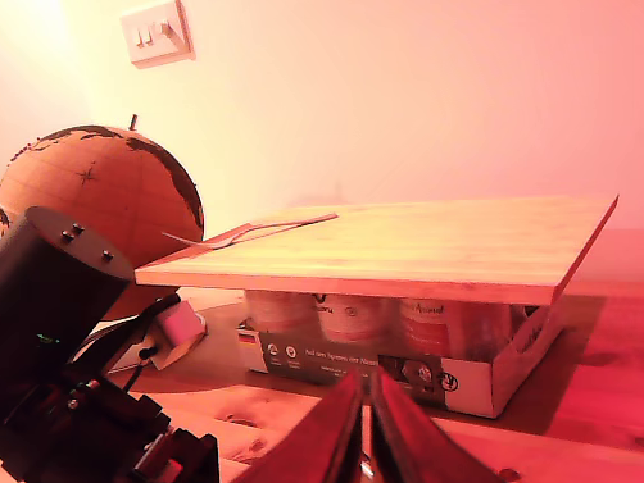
Q1. What's the range from the camera to the spot at pixel (5, 414)?
Options: 296 mm | 141 mm
A1. 296 mm

Q2. From where this photo was taken, how far away is the spot at pixel (359, 408)?
Options: 182 mm | 110 mm
A2. 110 mm

Q3. farther from camera: the spot at pixel (123, 209) or the spot at pixel (268, 411)?
Options: the spot at pixel (268, 411) | the spot at pixel (123, 209)
A3. the spot at pixel (123, 209)

Q4. Range to the spot at pixel (348, 306)?
Options: 355 mm | 220 mm | 137 mm | 573 mm
A4. 573 mm

Q5. Not the pixel distance, the real one: how far is the spot at pixel (547, 272) from the spot at pixel (268, 411)?
Options: 186 mm | 312 mm
A5. 312 mm

Q6. Tell me by how much the spot at pixel (589, 278) is farther from the camera than the spot at pixel (547, 272).
Options: 177 mm | 724 mm | 358 mm
A6. 358 mm

